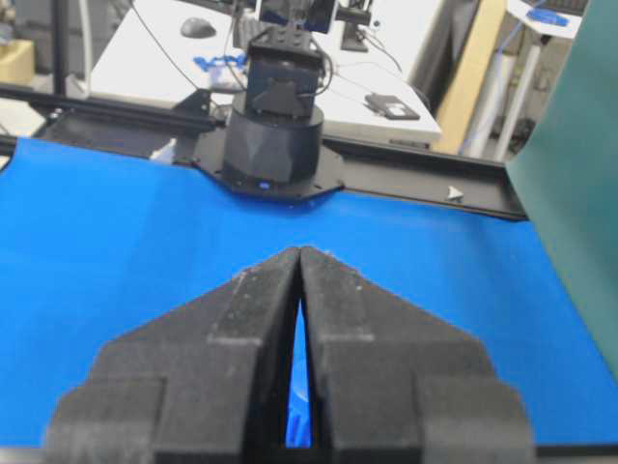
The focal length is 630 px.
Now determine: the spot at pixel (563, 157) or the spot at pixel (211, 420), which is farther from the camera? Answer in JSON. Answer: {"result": "spot at pixel (563, 157)"}
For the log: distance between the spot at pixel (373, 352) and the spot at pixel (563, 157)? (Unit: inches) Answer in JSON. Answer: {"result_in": 27.7}
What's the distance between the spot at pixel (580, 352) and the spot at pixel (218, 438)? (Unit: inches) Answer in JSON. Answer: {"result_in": 24.4}
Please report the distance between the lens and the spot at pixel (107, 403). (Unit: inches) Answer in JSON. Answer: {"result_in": 3.2}
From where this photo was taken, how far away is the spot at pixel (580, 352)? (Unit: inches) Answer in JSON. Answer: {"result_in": 24.5}
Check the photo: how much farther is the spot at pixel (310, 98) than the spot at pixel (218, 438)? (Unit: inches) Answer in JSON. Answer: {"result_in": 26.1}
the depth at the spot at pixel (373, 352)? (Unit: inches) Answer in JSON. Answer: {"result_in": 3.6}
